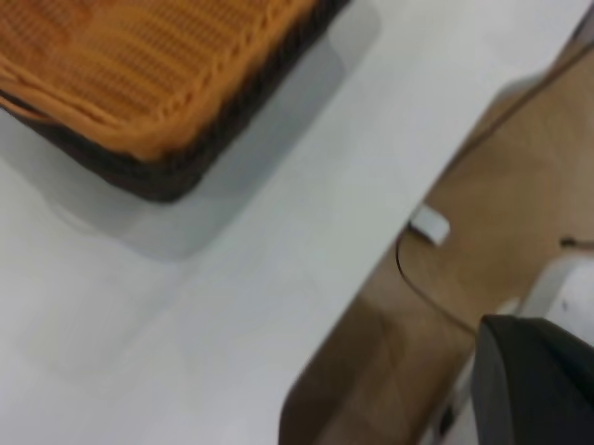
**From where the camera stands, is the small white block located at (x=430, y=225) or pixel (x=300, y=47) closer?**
pixel (x=300, y=47)

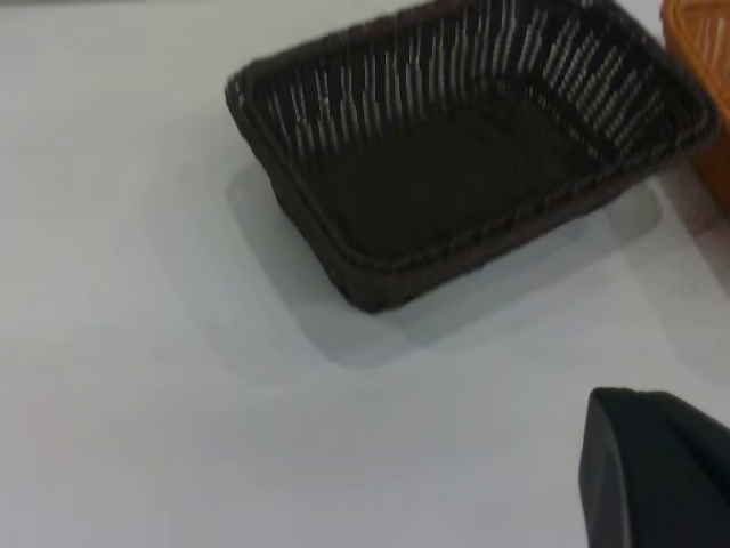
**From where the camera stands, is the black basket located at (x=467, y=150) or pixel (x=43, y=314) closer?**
pixel (x=43, y=314)

